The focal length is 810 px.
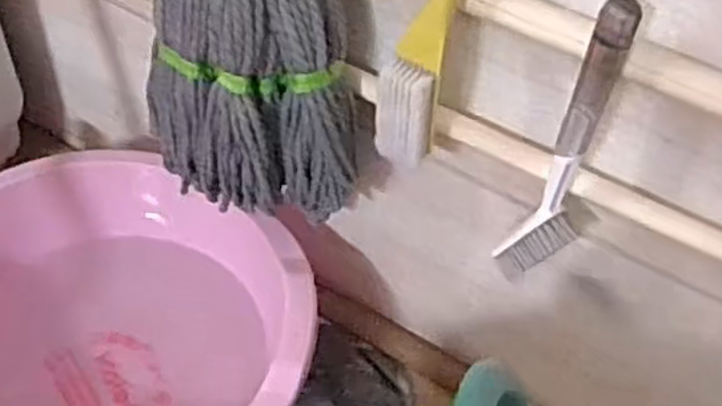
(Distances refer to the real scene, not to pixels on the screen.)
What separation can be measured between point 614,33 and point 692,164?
0.15 m

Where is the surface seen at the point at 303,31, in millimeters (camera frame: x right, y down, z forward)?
(-40, -117, 555)

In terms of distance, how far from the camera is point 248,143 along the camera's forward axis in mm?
614

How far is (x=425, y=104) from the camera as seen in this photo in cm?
54.8

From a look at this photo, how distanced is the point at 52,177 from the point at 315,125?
0.36 metres

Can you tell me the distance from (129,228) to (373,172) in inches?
11.12

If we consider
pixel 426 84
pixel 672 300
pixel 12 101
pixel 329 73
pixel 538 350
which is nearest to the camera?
pixel 426 84

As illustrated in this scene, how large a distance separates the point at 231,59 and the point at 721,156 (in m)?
0.34

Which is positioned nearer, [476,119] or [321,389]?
[476,119]

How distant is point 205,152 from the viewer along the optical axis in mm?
642

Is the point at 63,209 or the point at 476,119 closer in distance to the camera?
the point at 476,119

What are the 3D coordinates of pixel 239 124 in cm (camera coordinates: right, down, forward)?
(-9.1, -5.8, 60.4)

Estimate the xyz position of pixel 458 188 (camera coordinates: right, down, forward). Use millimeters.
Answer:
(85, -12, 710)

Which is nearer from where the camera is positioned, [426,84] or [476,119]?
[426,84]

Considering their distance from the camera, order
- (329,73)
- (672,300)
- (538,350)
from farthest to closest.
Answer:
(538,350)
(672,300)
(329,73)

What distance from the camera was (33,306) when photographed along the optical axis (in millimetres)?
813

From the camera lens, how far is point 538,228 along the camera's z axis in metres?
0.59

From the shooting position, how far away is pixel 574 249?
68.4 centimetres

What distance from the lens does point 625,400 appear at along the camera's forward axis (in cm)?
77.7

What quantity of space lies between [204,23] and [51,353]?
0.44 meters

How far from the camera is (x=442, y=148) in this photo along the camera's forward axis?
0.68 meters

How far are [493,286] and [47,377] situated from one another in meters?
0.45

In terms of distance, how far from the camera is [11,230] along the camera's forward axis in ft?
2.64
